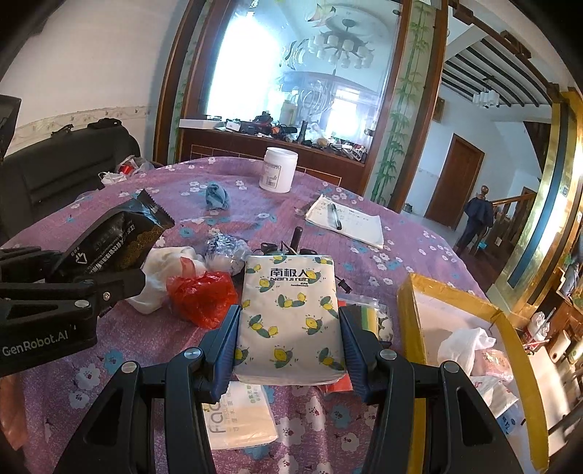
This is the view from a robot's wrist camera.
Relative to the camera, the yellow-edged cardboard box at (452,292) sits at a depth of 27.0 centimetres.
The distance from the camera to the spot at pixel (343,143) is 115.9 centimetres.
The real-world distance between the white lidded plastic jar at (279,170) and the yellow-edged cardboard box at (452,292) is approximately 45.7 centimetres.
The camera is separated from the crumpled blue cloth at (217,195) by 38.1 centimetres.
